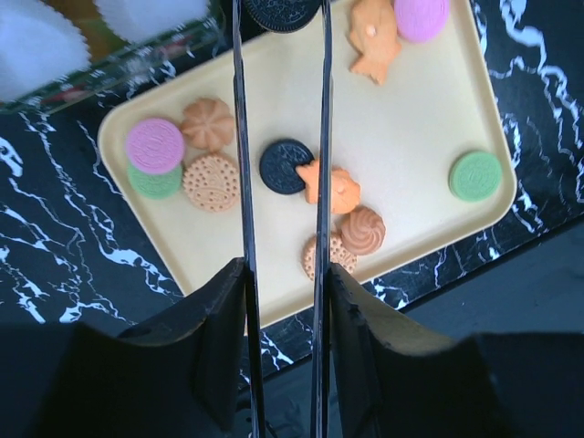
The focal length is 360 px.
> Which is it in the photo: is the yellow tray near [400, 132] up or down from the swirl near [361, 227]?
up
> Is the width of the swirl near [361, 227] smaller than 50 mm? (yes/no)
yes
